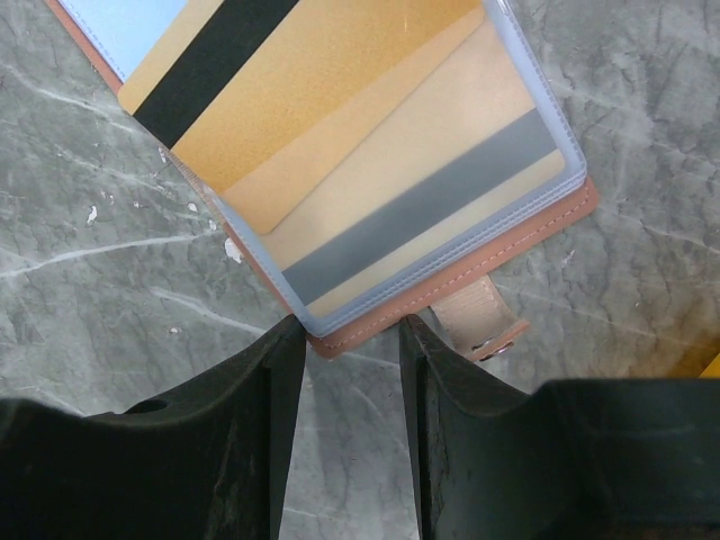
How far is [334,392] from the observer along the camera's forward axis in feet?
0.53

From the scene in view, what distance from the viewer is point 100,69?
0.416 feet

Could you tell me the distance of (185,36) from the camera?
0.11 metres

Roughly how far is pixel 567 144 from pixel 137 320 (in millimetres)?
149

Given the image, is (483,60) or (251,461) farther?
(483,60)

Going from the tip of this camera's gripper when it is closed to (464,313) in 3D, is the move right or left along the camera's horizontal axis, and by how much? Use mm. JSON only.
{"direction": "right", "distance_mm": 35}

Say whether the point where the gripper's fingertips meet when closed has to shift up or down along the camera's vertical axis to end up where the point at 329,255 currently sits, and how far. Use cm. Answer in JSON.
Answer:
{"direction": "up", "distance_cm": 2.0}

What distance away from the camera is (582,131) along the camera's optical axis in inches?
5.25

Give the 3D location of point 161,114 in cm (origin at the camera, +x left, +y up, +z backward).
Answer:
(5.6, 4.2, -12.0)

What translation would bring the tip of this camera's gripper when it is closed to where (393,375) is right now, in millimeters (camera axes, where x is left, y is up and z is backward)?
(-12, -22, -10)

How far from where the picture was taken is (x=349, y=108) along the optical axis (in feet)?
0.38

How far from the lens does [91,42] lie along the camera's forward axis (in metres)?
0.12

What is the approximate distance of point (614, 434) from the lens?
3.1 cm

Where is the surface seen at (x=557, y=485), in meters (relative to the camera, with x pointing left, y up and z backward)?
(-0.015, -0.017, -0.035)

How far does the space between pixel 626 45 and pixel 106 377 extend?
20.2 centimetres

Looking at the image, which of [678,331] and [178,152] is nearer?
[178,152]

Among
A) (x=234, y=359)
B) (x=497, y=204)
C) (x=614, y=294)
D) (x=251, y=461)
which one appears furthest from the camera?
(x=614, y=294)

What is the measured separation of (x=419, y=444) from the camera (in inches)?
3.70

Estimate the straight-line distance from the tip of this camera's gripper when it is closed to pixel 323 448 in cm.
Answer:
5.8

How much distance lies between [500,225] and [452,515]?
0.09 m

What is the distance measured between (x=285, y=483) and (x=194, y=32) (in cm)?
11.8

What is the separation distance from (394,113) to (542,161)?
0.04 m

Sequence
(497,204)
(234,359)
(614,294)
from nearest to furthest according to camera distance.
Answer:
(234,359) < (497,204) < (614,294)

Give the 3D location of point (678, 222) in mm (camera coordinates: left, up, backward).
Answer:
(-101, 14, -142)

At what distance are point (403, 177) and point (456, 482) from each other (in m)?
0.08

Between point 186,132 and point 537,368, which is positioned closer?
point 186,132

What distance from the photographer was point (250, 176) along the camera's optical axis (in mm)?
123
